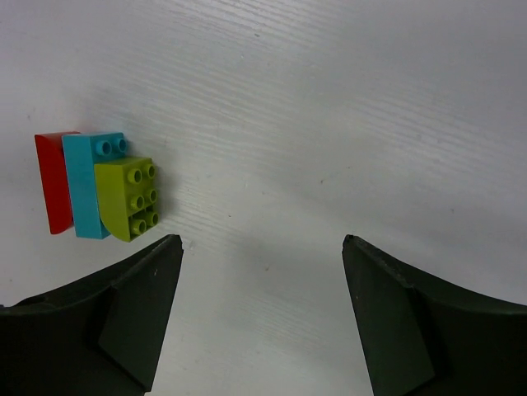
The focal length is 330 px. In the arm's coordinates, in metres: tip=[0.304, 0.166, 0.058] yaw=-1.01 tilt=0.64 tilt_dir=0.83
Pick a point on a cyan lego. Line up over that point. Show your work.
Cyan lego: at (86, 150)
Spot straight below the gripper: (279, 208)
Error right in the picture ~ -0.107 m
Error up in the picture ~ 0.038 m
Picture right, in the arm's axes = (cos(yaw), sin(yaw)) = (cos(-1.01), sin(-1.01)) = (0.532, -0.847)
Picture up, in the arm's axes = (-sin(yaw), cos(yaw)) = (0.847, 0.532)
Move = error right * picture right + error up * picture up = -0.107 * (0.532, -0.847) + 0.038 * (0.847, 0.532) = (-0.025, 0.111) m
Goal = tip + move = (0.304, 0.166) + (-0.025, 0.111) = (0.279, 0.277) m
Distance to move = sqrt((-0.025)**2 + 0.111**2) = 0.114 m
Lined up already (within 0.02 m)? 0.114 >= 0.02, so no
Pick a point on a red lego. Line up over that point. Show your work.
Red lego: at (50, 153)
Spot straight below the gripper: (279, 208)
Error right in the picture ~ -0.133 m
Error up in the picture ~ 0.036 m
Picture right, in the arm's axes = (cos(yaw), sin(yaw)) = (cos(-1.01), sin(-1.01)) = (0.532, -0.847)
Picture up, in the arm's axes = (-sin(yaw), cos(yaw)) = (0.847, 0.532)
Move = error right * picture right + error up * picture up = -0.133 * (0.532, -0.847) + 0.036 * (0.847, 0.532) = (-0.040, 0.132) m
Goal = tip + move = (0.304, 0.166) + (-0.040, 0.132) = (0.264, 0.298) m
Distance to move = sqrt((-0.040)**2 + 0.132**2) = 0.138 m
Lined up already (within 0.02 m)? 0.138 >= 0.02, so no
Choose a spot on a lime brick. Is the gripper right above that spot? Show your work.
Lime brick: at (127, 193)
Spot straight below the gripper: (279, 208)
Error right in the picture ~ -0.085 m
Error up in the picture ~ 0.013 m
Picture right, in the arm's axes = (cos(yaw), sin(yaw)) = (cos(-1.01), sin(-1.01)) = (0.532, -0.847)
Picture up, in the arm's axes = (-sin(yaw), cos(yaw)) = (0.847, 0.532)
Move = error right * picture right + error up * picture up = -0.085 * (0.532, -0.847) + 0.013 * (0.847, 0.532) = (-0.034, 0.079) m
Goal = tip + move = (0.304, 0.166) + (-0.034, 0.079) = (0.270, 0.245) m
Distance to move = sqrt((-0.034)**2 + 0.079**2) = 0.086 m
Lined up (within 0.02 m)? 0.086 >= 0.02, so no
